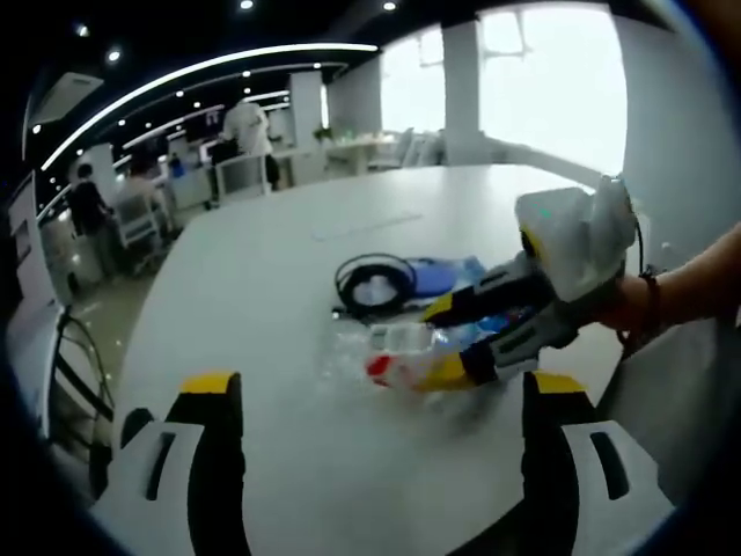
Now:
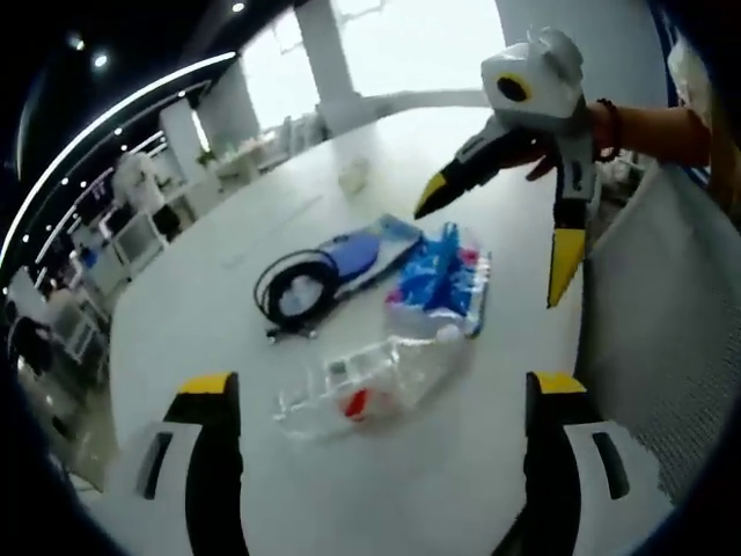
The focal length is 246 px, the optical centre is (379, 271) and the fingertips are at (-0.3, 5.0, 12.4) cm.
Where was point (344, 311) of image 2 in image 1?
[407, 319]
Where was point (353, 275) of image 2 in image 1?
[427, 294]
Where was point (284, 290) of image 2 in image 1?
[362, 280]
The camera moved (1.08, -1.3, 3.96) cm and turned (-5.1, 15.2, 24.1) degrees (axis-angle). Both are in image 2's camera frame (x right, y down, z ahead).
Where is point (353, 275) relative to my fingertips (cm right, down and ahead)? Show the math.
Same point in image 1: (427, 294)
Lens distortion: small
Corrected for the turn = (427, 294) rotated by (5.1, -15.2, -24.1) degrees = (363, 265)
Disparity in x = 363 - 353 = 10 px
Pixels from centre = 363 - 379 = -16 px
Depth = (focal length × move right - pixels from centre × move ahead) / disparity = (246 × 1.08 - (-16) × 3.96) / 10 = (265.68 - (-63.36)) / 10 = 329.04 / 10 = 32.9 cm
Right of the camera = (x - centre x) × depth / focal length = (353 - 379) × 32.9 / 246 = -3.5 cm
Down from the camera = (y - centre y) × depth / focal length = (275 - 271) × 32.9 / 246 = 0.5 cm
Offset = (right, down, depth) - fingertips = (-3.5, 0.5, 32.9) - (-0.3, 5.0, 12.4) = (-3.2, -4.5, 20.5) cm
Would the fingertips close on that exact spot? no
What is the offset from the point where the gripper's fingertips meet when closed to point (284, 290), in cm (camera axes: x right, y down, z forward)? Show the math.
Same point in image 1: (362, 280)
Lens distortion: too large to triangulate
Estimated depth ≈ 32.1 cm
Right of the camera ≈ -13.2 cm
Down from the camera ≈ 2.6 cm
Offset = (right, down, depth) - fingertips = (-13.2, 2.6, 32.1) - (-0.3, 5.0, 12.4) = (-12.9, -2.4, 19.7) cm
Would the fingertips close on that exact spot? no
